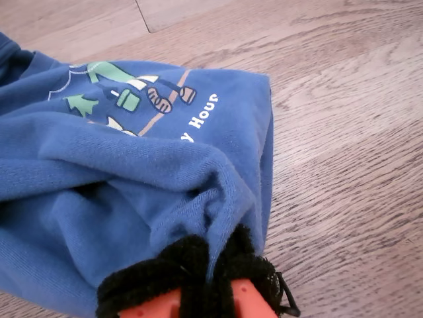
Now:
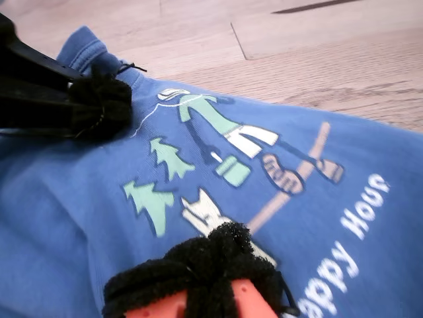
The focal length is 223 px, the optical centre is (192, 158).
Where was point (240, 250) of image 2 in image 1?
on the gripper
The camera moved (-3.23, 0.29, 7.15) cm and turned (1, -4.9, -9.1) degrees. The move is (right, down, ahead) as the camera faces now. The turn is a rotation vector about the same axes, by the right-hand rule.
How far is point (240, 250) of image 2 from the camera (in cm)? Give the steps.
In image 1: it moves with the camera, so can't triangulate
Estimated depth: about 8.5 cm
